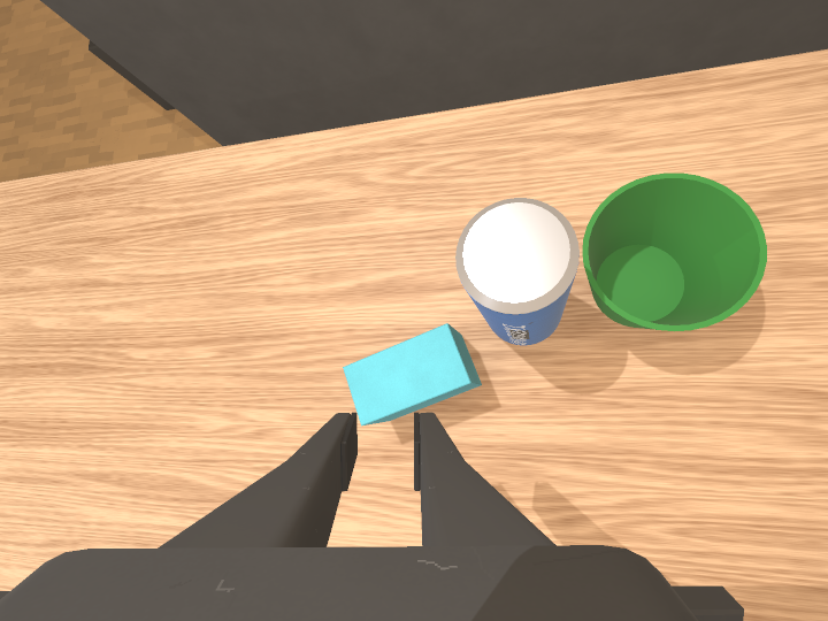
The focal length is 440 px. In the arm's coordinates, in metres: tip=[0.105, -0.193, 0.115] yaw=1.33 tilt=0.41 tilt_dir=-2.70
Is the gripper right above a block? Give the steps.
Block: at (411, 375)
Where the gripper would land: (458, 414)
Error right in the picture: about -0.020 m
Error up in the picture: about 0.025 m
Picture right, in the arm's axes = (cos(yaw), sin(yaw)) = (cos(1.33), sin(1.33)) = (0.238, 0.971)
Picture up, in the arm's axes = (-sin(yaw), cos(yaw)) = (-0.971, 0.238)
Move = error right * picture right + error up * picture up = -0.020 * (0.238, 0.971) + 0.025 * (-0.971, 0.238) = (-0.029, -0.013) m
Target = tip + move = (0.105, -0.193) + (-0.029, -0.013) = (0.076, -0.206) m
Distance to move = sqrt((-0.029)^2 + (-0.013)^2) = 0.032 m
Lined up (within 0.02 m)? 0.032 >= 0.02, so no
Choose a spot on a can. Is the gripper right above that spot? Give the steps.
Can: at (519, 267)
Where the gripper would land: (458, 414)
Error right in the picture: about 0.050 m
Error up in the picture: about 0.067 m
Picture right, in the arm's axes = (cos(yaw), sin(yaw)) = (cos(1.33), sin(1.33)) = (0.238, 0.971)
Picture up, in the arm's axes = (-sin(yaw), cos(yaw)) = (-0.971, 0.238)
Move = error right * picture right + error up * picture up = 0.050 * (0.238, 0.971) + 0.067 * (-0.971, 0.238) = (-0.053, 0.064) m
Target = tip + move = (0.105, -0.193) + (-0.053, 0.064) = (0.052, -0.129) m
Distance to move = sqrt((-0.053)^2 + 0.064^2) = 0.083 m
Lined up (within 0.02 m)? 0.083 >= 0.02, so no
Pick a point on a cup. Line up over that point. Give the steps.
Cup: at (673, 253)
Where the gripper would land: (458, 414)
Error right in the picture: about 0.145 m
Error up in the picture: about 0.105 m
Picture right, in the arm's axes = (cos(yaw), sin(yaw)) = (cos(1.33), sin(1.33)) = (0.238, 0.971)
Picture up, in the arm's axes = (-sin(yaw), cos(yaw)) = (-0.971, 0.238)
Move = error right * picture right + error up * picture up = 0.145 * (0.238, 0.971) + 0.105 * (-0.971, 0.238) = (-0.067, 0.166) m
Target = tip + move = (0.105, -0.193) + (-0.067, 0.166) = (0.038, -0.027) m
Distance to move = sqrt((-0.067)^2 + 0.166^2) = 0.179 m
Lined up before moving (within 0.02 m)? 0.179 >= 0.02, so no
